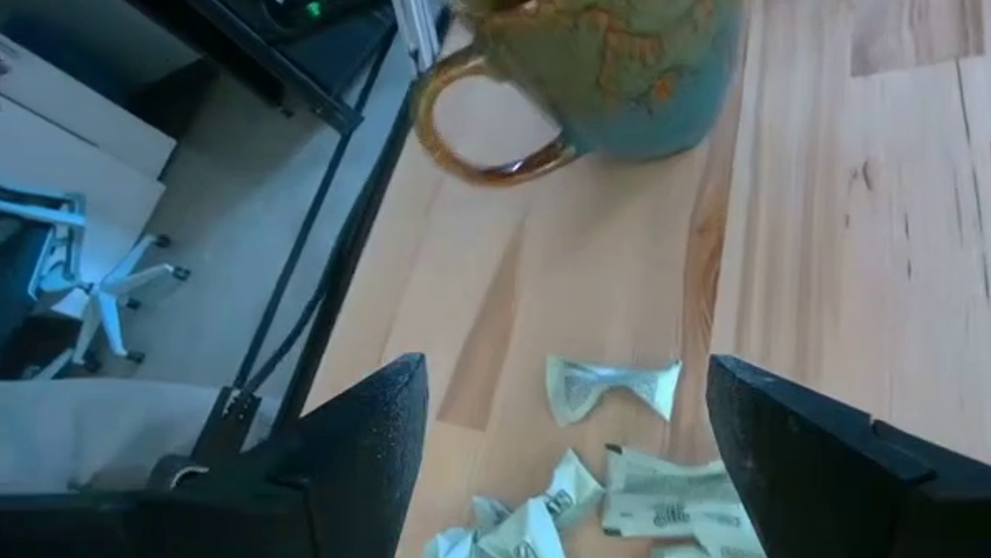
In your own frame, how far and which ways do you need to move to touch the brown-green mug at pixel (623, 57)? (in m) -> right by 0.025 m, then up by 0.064 m, then forward by 0.110 m
